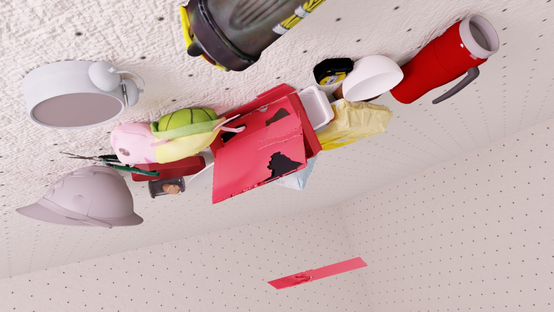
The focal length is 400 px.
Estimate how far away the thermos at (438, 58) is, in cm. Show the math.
Opposite edges: (397, 100), (493, 27)
Physical span parallel to the image plane ≈ 22.6 cm
Span in pixels = √((493 - 397)² + (100 - 27)²) = 121 px
Distance from the camera = focal length · physical span / span in pixels = 400 · 22.6 / 121 = 74.7 cm
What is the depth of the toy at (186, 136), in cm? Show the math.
Opposite edges: (112, 148), (240, 114)
Physical span parallel to the image plane ≈ 23.8 cm
Span in pixels = √((240 - 112)² + (148 - 114)²) = 132 px
Distance from the camera = focal length · physical span / span in pixels = 400 · 23.8 / 132 = 72.1 cm
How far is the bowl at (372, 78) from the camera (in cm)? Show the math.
Opposite edges: (342, 92), (402, 71)
Physical span parallel to the image plane ≈ 12.0 cm
Span in pixels = √((402 - 342)² + (92 - 71)²) = 64 px
Distance from the camera = focal length · physical span / span in pixels = 400 · 12.0 / 64 = 75.0 cm
